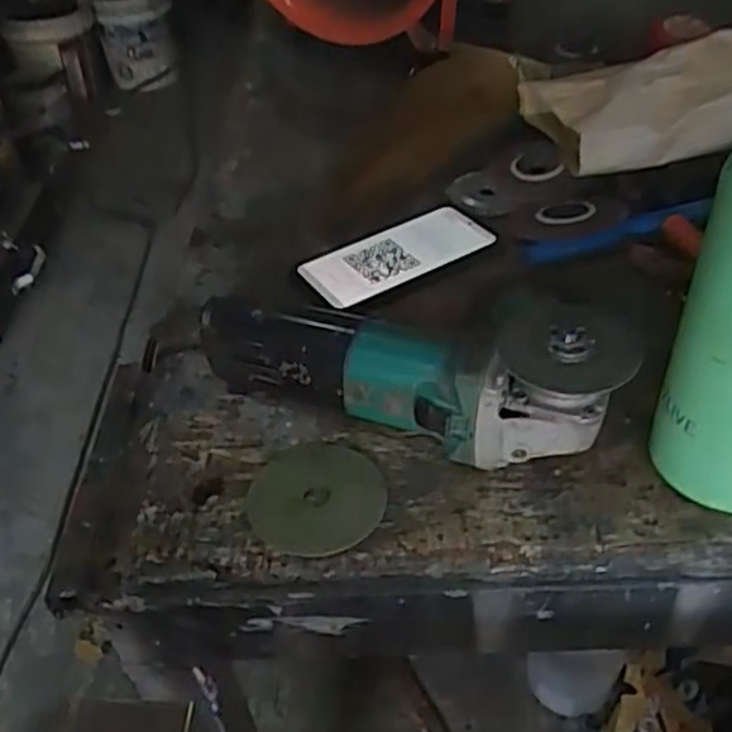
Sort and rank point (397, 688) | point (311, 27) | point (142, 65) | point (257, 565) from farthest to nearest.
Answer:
point (142, 65) > point (397, 688) > point (311, 27) > point (257, 565)

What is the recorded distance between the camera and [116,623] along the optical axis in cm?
46.3

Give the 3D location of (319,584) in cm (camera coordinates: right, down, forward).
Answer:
(-2.6, 12.2, 43.8)

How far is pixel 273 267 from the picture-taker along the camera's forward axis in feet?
2.09

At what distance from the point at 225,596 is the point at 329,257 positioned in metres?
0.28

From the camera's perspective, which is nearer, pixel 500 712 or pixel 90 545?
pixel 90 545

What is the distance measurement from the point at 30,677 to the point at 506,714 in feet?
2.25

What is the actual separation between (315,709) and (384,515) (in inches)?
30.16

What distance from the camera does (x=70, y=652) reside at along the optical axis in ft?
3.80

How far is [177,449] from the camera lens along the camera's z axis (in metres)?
0.50

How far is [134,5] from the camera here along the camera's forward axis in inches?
83.43

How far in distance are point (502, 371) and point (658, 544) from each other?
0.432 ft

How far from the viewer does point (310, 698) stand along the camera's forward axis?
1.10 m

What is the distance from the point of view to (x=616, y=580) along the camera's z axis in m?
0.44

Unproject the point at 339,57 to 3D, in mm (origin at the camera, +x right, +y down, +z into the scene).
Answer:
(-29, -340, 863)

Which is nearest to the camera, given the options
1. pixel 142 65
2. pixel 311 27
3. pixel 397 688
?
pixel 311 27

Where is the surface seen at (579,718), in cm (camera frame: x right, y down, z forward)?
(28.8, 47.6, 105.7)

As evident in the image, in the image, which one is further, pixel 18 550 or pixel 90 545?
pixel 18 550

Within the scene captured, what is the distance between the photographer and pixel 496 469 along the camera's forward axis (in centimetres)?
47.2

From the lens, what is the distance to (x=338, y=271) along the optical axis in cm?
60.6

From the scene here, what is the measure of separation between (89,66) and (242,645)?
2092mm

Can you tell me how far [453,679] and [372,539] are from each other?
767mm

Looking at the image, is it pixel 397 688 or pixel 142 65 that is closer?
pixel 397 688
